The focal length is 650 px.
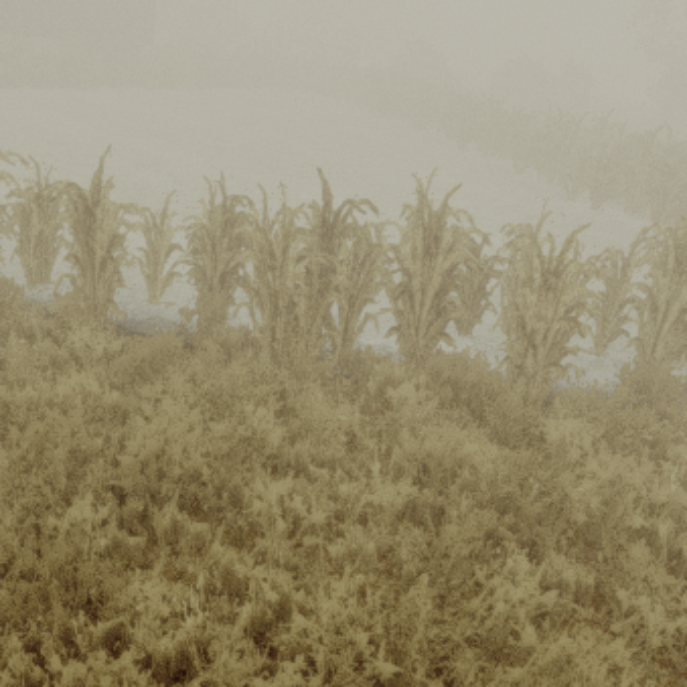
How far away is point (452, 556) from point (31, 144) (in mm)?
18100

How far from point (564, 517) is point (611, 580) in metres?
0.57

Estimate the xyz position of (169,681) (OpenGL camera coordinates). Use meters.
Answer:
(-0.96, -1.82, -3.48)

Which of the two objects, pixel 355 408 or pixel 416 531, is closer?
pixel 416 531

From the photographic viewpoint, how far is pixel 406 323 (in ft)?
23.3

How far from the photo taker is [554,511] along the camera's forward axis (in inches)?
196

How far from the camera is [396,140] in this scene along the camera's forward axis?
2453cm

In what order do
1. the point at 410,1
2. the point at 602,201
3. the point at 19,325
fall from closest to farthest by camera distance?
the point at 19,325 < the point at 602,201 < the point at 410,1

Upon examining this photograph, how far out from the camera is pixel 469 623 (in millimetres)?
3889

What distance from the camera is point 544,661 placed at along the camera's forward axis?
131 inches

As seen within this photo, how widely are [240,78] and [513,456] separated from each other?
34044 mm

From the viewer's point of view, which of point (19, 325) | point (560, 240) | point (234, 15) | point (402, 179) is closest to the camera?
point (19, 325)

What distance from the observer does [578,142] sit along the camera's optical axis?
59.7ft

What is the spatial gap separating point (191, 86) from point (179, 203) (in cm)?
2158

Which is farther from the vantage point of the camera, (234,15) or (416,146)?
(234,15)

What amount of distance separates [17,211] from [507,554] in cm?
649

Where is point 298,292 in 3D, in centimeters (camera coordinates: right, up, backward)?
(-47, 51, -642)

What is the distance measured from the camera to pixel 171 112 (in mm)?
25787

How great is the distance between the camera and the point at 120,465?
429 cm

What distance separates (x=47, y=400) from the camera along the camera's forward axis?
508 cm

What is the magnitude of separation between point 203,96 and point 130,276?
25.4 m

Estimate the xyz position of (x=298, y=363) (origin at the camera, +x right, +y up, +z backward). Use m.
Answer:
(-0.46, -0.19, -6.35)

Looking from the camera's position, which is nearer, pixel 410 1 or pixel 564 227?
pixel 564 227
